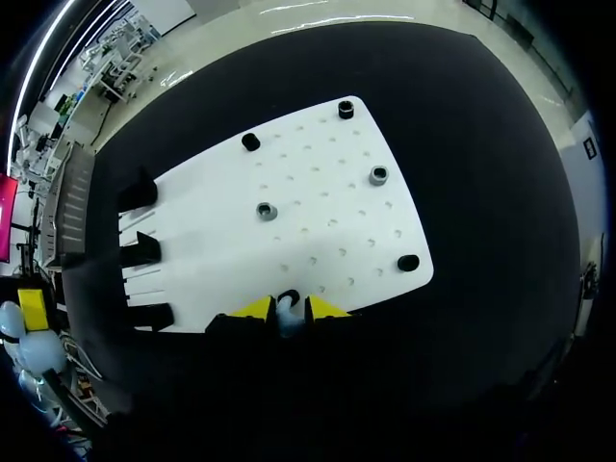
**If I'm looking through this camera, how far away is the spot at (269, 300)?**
About 10.4 centimeters.

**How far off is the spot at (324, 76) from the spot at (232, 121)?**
About 10.3 centimeters.

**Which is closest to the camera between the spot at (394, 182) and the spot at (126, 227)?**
The spot at (394, 182).

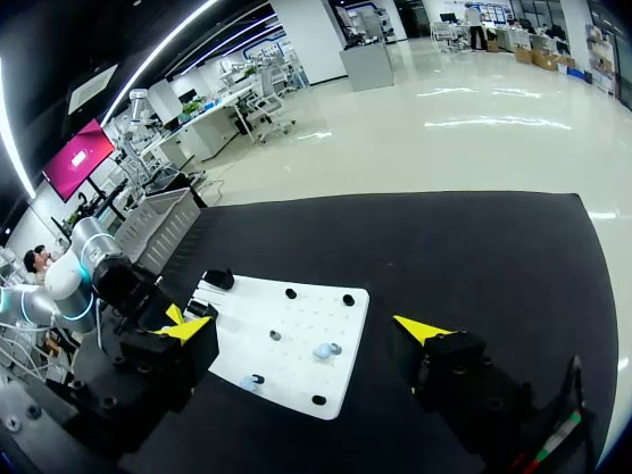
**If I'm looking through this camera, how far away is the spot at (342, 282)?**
About 30.5 centimeters.

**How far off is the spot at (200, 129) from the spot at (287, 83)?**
About 253.6 centimeters.

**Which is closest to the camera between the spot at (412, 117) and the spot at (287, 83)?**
The spot at (412, 117).

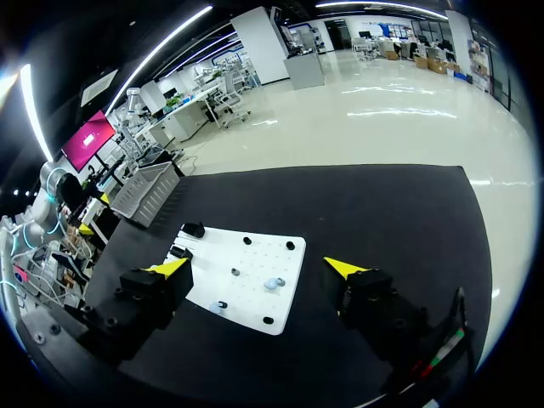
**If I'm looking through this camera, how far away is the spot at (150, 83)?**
About 436.6 centimeters.

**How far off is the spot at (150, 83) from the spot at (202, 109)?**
About 305.4 centimeters.

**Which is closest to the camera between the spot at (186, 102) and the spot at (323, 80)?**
The spot at (323, 80).

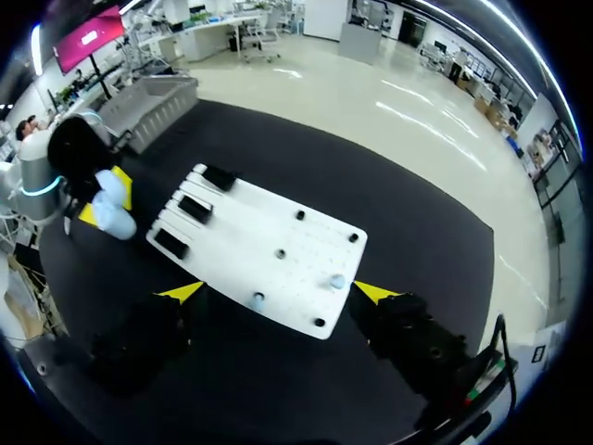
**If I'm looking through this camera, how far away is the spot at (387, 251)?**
About 25.7 centimeters.

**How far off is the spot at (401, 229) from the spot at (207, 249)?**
About 29.3 centimeters.

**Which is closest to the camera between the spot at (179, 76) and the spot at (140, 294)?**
The spot at (140, 294).

